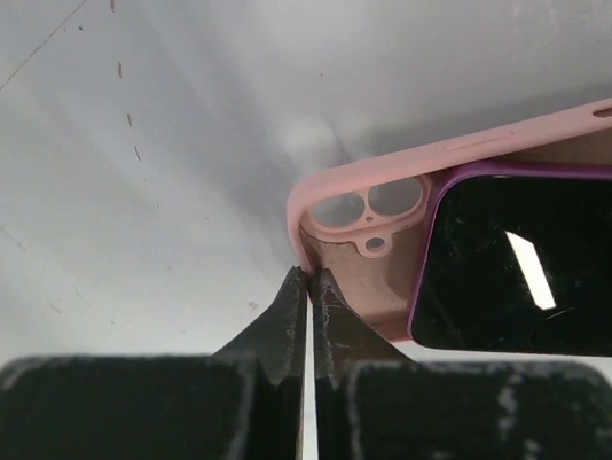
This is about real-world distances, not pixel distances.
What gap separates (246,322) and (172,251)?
0.042m

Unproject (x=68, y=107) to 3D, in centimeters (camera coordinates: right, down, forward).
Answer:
(-7.5, -3.9, 14.3)

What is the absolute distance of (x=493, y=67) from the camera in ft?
0.412

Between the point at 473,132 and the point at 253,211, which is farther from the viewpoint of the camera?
the point at 253,211

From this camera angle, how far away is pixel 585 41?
12.0 cm

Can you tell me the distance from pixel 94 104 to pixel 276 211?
67 millimetres

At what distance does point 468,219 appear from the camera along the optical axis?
0.122 m

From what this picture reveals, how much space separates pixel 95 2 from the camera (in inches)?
4.96

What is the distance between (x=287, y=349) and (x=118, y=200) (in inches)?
4.12

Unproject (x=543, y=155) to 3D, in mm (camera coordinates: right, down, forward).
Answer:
(67, -21, 122)

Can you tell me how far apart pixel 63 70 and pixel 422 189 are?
0.116 metres

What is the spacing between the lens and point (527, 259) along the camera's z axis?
0.415ft

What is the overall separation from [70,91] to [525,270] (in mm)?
148

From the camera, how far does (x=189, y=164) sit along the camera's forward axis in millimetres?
150

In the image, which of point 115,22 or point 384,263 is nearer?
point 115,22

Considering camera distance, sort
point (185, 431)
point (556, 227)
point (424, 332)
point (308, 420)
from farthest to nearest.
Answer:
point (424, 332), point (556, 227), point (308, 420), point (185, 431)

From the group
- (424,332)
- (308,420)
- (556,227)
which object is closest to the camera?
(308,420)

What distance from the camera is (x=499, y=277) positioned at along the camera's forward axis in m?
0.130

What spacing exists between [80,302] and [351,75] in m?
0.140

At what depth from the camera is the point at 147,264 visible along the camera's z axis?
0.566ft

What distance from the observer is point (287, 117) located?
0.456 feet

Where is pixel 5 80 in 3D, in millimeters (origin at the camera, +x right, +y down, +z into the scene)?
(-93, -46, 139)

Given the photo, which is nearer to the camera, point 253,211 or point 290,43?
point 290,43
